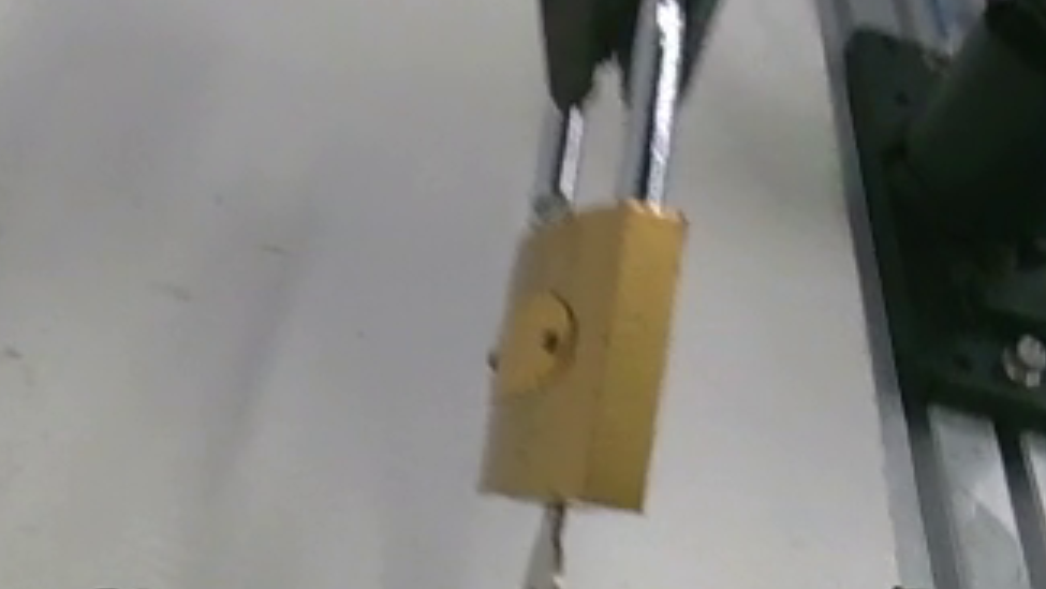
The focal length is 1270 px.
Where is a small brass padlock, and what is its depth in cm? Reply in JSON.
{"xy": [597, 271], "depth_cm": 16.4}
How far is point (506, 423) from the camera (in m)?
0.180
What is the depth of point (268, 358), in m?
0.294
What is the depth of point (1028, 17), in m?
0.369
